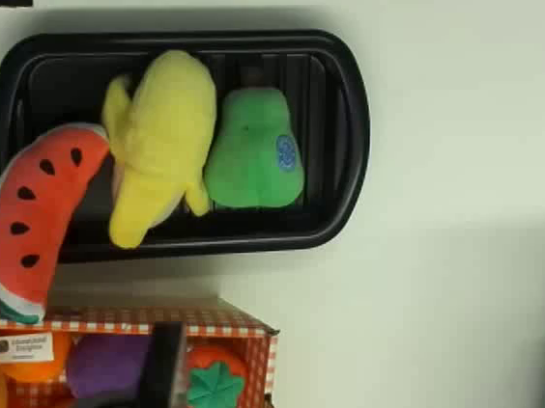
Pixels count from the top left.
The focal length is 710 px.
how far away is the surface at (62, 349) from the black tray near (344, 147)
I need it in cm. 24.2 centimeters
Please compute the straight-line distance between the surface at (249, 404) and the surface at (474, 190). I need it in cm. 23.7 centimeters
What depth does the camera see the black tray near (344, 147) at (cm)? 50.6 centimeters
Which has the larger depth value, the surface at (38, 315) or the surface at (401, 395)? the surface at (401, 395)
What's the camera's distance to the surface at (48, 310) (cm)? 43.8 centimeters
